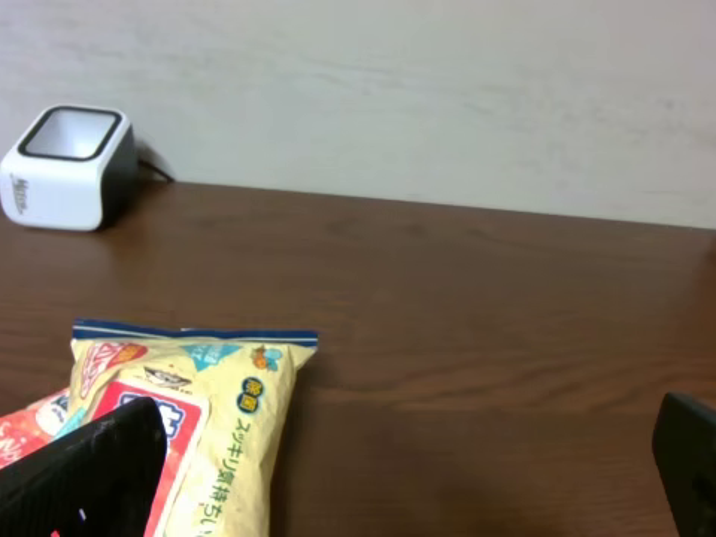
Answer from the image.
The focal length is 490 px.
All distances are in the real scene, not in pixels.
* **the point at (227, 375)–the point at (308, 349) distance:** 5.6 centimetres
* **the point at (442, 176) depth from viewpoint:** 59.4 centimetres
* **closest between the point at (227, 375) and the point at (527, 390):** The point at (227, 375)
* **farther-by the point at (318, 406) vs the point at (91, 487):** 23.9 centimetres
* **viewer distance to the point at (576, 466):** 28.5 centimetres
